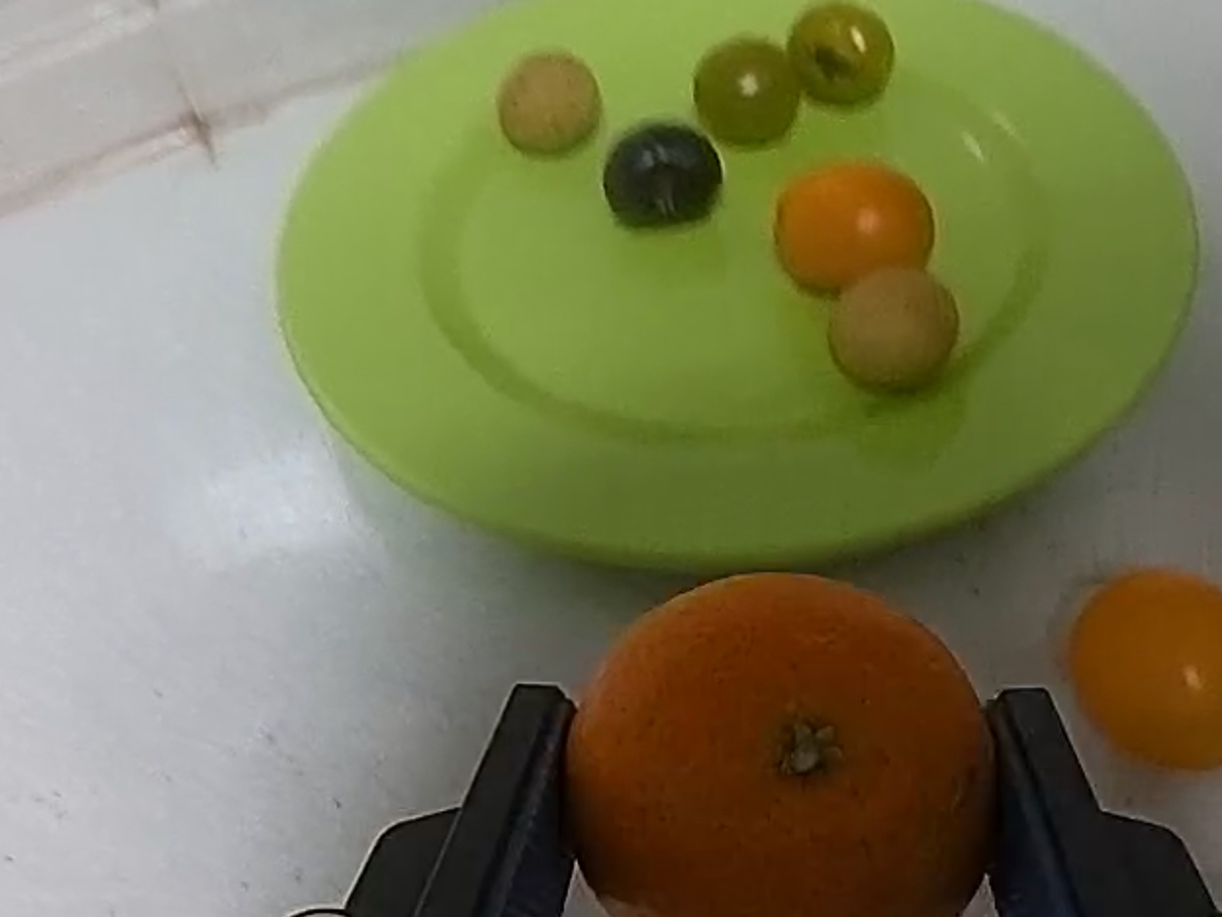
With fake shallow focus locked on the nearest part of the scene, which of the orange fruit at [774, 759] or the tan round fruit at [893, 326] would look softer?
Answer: The tan round fruit.
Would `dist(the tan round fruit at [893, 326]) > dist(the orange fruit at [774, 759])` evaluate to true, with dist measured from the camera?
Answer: Yes.
